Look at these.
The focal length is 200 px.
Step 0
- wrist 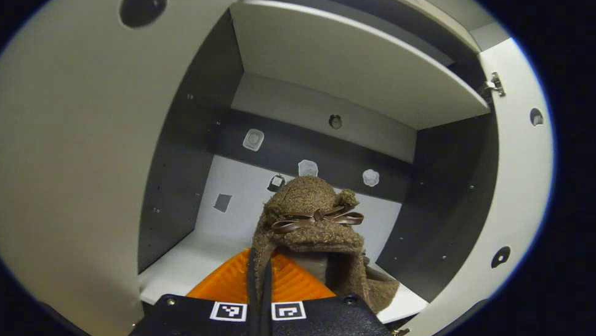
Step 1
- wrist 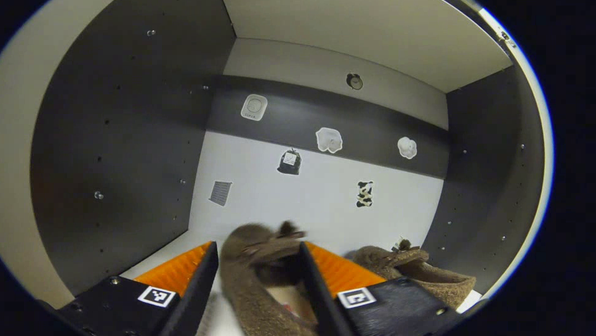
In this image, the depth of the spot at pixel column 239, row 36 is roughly 283 mm.
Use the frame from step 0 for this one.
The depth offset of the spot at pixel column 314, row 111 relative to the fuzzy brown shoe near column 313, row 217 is 282 mm.
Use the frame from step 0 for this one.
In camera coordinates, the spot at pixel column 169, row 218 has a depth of 227 mm.
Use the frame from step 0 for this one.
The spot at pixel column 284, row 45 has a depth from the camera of 272 mm.
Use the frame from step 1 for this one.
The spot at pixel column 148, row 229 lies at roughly 174 mm from the camera.
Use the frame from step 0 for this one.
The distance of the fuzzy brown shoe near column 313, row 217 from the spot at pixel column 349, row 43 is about 276 mm.
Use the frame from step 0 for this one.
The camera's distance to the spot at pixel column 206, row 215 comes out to 390 mm.
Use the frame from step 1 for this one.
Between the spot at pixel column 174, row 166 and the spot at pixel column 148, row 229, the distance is 99 mm.
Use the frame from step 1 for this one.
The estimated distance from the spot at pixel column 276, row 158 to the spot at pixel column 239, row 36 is 276 mm.
